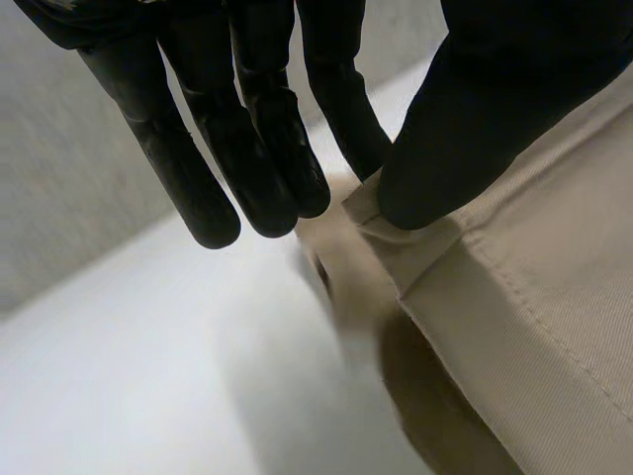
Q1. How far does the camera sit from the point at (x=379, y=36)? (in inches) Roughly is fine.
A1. 31 inches

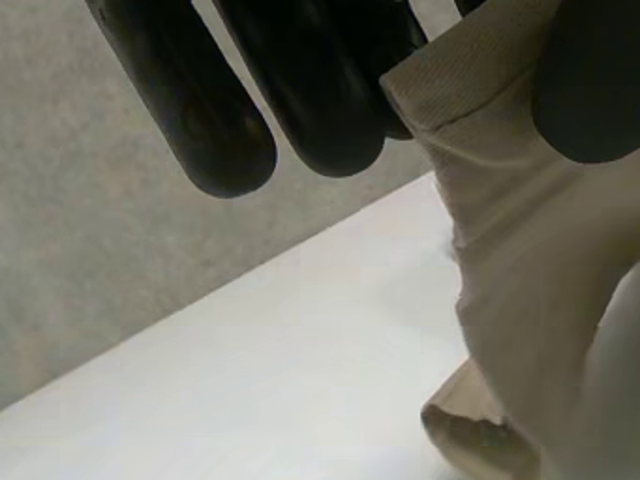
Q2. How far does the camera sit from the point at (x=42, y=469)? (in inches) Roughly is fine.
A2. 23 inches

